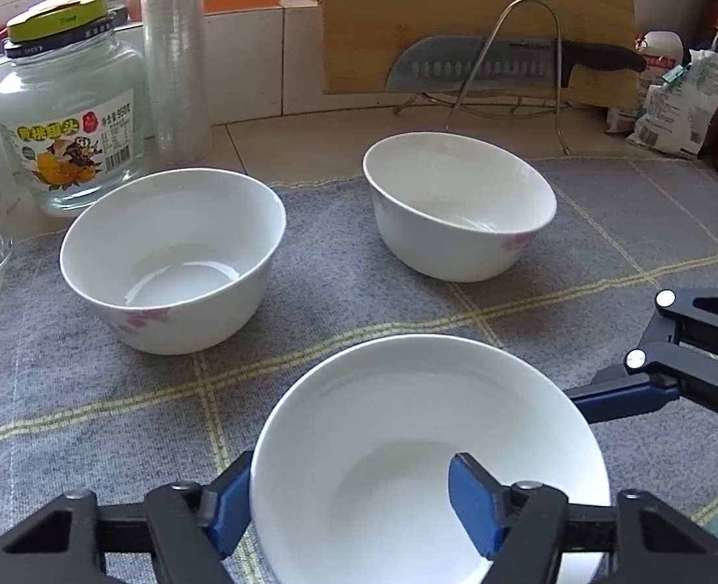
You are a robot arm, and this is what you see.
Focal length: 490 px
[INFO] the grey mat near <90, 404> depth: 8 inches
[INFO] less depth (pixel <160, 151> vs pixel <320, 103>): Pixel <160, 151>
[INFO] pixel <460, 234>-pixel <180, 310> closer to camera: Pixel <180, 310>
